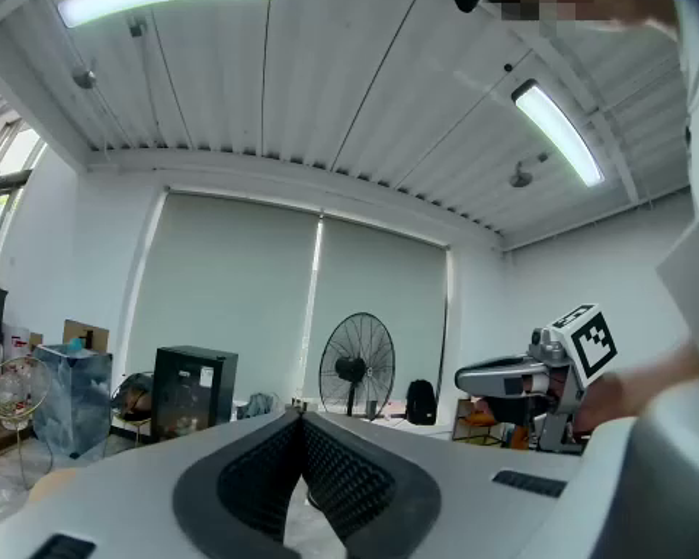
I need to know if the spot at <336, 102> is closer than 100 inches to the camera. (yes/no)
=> yes
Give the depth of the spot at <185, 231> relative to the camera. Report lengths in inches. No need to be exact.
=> 72 inches
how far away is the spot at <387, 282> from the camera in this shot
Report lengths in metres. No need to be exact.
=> 2.53 metres
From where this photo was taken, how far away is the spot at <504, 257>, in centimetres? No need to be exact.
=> 317 centimetres
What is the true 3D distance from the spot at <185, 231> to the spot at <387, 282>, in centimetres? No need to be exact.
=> 225 centimetres
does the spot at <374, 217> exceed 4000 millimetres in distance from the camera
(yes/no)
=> no
